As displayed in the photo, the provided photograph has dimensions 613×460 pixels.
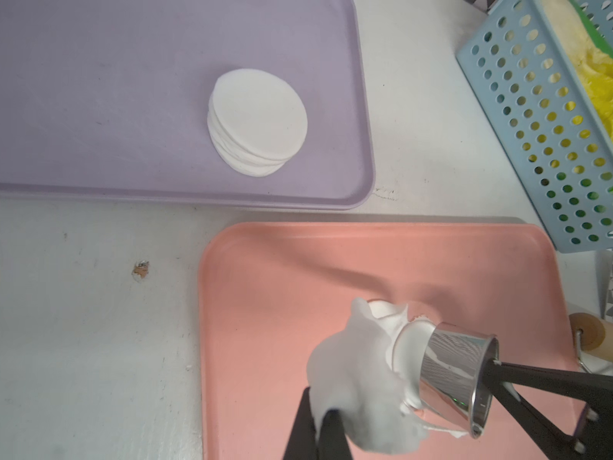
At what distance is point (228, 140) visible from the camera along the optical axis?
181 mm

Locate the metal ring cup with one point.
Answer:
(452, 367)

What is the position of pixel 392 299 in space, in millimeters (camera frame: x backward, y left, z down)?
(-234, -78, 59)

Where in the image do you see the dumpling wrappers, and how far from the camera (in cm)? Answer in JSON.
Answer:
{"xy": [257, 119], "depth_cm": 18.6}

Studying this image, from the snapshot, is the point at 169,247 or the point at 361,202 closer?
the point at 169,247

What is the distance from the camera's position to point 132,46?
0.654 feet

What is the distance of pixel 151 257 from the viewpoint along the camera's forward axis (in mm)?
174

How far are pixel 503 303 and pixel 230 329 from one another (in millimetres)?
287

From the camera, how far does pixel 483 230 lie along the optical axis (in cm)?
28.9

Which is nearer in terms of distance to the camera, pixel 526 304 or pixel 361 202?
pixel 361 202

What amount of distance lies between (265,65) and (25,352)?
0.858 ft

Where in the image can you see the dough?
[354, 358]

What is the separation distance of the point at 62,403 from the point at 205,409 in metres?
0.08

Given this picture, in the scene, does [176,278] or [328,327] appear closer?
[176,278]

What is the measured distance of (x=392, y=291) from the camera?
0.24 meters

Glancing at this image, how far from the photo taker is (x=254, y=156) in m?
0.18

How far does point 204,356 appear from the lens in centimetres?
16.8

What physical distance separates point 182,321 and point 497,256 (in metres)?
0.32

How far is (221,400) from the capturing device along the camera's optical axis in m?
0.17

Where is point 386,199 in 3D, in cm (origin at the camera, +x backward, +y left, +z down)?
(-25.8, -7.9, -2.7)
